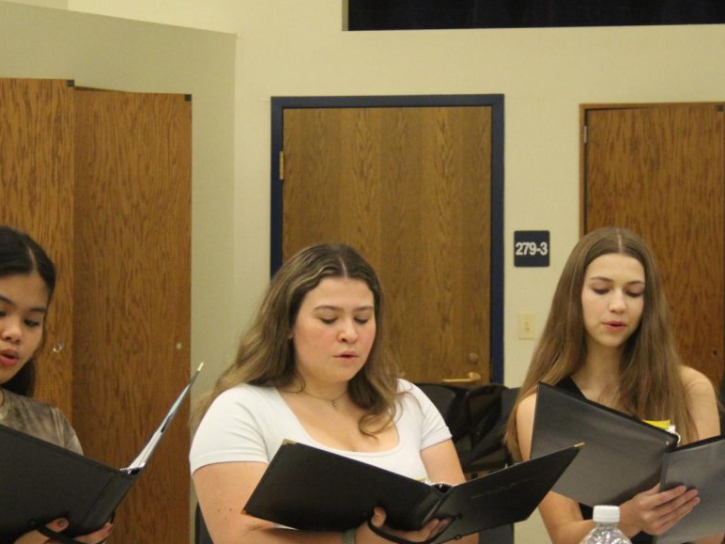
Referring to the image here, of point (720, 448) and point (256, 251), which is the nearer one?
point (720, 448)

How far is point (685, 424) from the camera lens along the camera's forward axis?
2844mm

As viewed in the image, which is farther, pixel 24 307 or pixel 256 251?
pixel 256 251

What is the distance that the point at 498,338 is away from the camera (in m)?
6.29

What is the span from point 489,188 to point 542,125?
0.38m

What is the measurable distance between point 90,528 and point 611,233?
1.39 meters

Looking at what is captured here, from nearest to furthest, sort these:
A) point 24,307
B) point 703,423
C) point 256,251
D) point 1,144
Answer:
1. point 24,307
2. point 703,423
3. point 1,144
4. point 256,251

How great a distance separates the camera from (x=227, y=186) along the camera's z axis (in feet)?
21.1

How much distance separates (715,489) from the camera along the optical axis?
2452 mm

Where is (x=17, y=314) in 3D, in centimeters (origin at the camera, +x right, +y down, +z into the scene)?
(-58, 7, 226)

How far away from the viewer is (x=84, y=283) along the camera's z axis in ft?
18.7

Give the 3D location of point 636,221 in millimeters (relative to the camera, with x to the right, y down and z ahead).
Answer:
(1243, -230, 6044)

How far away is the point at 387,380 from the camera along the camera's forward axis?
2580mm

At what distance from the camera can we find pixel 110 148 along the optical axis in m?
5.77

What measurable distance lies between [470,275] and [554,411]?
12.8 ft

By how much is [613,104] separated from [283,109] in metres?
1.56

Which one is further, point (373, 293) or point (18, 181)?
point (18, 181)

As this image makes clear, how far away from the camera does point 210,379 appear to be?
6.20m

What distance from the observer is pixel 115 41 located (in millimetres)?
6017

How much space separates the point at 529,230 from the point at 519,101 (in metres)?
0.61

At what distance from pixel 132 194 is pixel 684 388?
3410mm

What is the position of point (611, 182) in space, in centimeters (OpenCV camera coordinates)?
(114, -41, 608)

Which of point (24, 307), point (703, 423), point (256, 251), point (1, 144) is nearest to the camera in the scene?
point (24, 307)
